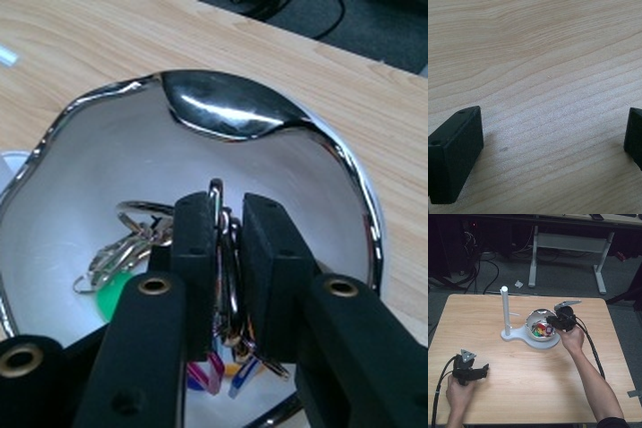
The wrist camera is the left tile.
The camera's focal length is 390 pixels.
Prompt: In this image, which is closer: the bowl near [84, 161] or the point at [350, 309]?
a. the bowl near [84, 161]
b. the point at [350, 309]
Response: b

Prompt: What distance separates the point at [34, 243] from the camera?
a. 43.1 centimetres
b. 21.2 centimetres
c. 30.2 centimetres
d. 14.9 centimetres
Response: d

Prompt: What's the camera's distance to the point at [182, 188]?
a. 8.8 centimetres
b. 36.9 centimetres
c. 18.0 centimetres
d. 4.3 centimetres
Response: c

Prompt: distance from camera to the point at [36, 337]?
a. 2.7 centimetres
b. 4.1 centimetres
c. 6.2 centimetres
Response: c

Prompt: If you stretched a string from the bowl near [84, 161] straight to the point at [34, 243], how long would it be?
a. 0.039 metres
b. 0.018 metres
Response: a

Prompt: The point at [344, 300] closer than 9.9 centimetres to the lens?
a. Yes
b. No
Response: a

